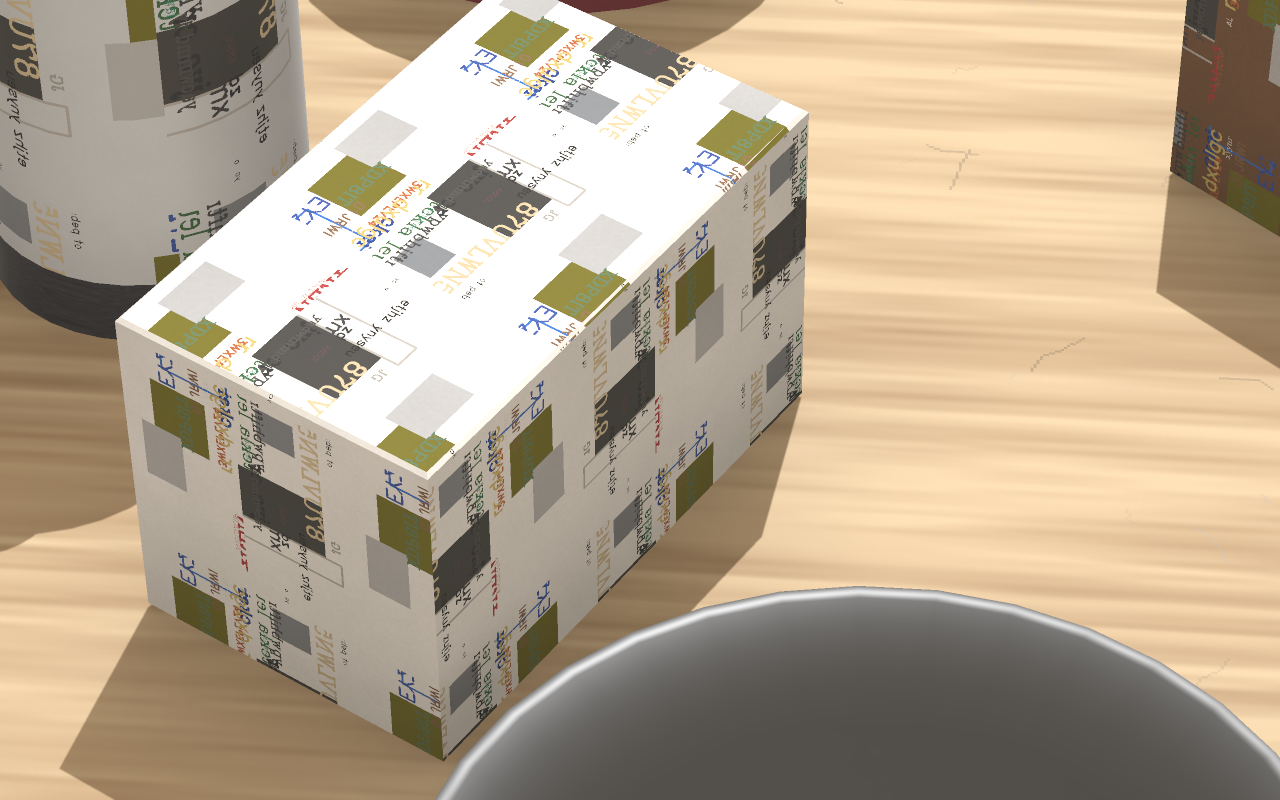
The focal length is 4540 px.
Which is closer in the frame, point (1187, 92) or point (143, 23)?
point (143, 23)

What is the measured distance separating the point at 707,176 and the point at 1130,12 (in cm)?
18.0

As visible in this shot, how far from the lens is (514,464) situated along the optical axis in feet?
2.606

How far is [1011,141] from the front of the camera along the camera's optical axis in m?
0.942

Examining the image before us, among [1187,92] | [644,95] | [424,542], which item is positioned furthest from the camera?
[1187,92]

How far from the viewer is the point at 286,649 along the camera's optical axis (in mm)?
829

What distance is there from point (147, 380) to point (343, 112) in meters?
0.160

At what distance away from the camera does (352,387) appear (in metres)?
0.784

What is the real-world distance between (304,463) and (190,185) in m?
0.105

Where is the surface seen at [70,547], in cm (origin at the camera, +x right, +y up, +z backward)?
(-10.8, -2.8, -86.0)

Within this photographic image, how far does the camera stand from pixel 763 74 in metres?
0.958

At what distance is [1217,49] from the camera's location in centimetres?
90.3

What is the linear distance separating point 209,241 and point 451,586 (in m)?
0.077

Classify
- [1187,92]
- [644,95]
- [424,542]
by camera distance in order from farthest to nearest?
[1187,92] → [644,95] → [424,542]

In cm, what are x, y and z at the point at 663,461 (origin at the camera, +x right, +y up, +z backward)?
(0.4, -1.1, -84.6)

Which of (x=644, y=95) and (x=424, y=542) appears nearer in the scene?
(x=424, y=542)

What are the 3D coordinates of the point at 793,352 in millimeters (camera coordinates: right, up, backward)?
(30, 9, -876)

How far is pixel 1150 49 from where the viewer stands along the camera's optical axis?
0.963 m

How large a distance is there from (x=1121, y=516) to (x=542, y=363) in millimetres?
135

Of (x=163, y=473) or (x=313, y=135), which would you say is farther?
(x=313, y=135)

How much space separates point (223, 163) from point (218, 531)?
0.296 ft

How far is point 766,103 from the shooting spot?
2.749ft

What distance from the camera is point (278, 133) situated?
34.87 inches
